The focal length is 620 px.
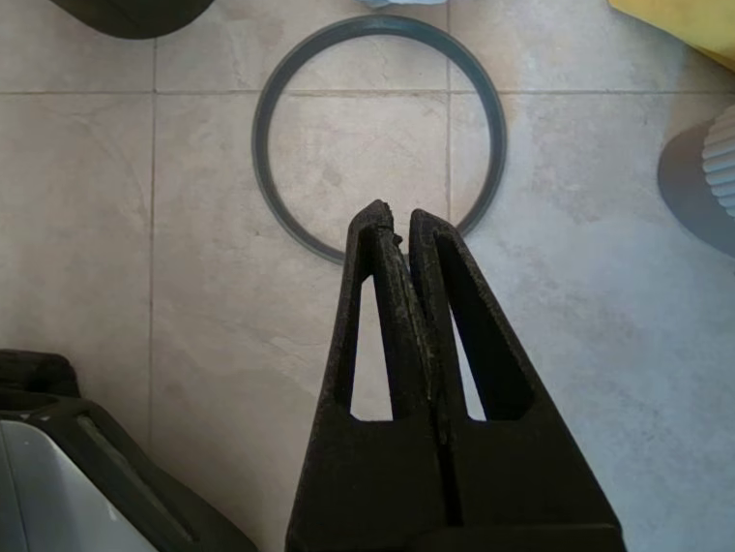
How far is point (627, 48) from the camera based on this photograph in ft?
2.022

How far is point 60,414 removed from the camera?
0.403 meters

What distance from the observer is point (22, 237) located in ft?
2.089

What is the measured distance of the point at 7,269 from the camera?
2.091 ft

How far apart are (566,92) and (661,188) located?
0.135 m

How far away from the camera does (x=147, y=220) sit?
2.081 ft

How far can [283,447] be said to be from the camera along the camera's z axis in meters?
0.640

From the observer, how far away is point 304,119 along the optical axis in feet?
2.060

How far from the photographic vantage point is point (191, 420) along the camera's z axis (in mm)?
640

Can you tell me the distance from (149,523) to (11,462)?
0.094 meters

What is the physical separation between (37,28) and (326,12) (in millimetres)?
301

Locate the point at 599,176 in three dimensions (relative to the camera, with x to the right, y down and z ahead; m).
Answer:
(0.233, -0.100, 0.625)

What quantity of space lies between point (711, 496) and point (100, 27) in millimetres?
766

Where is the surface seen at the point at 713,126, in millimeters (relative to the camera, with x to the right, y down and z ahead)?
(294, -127, 526)
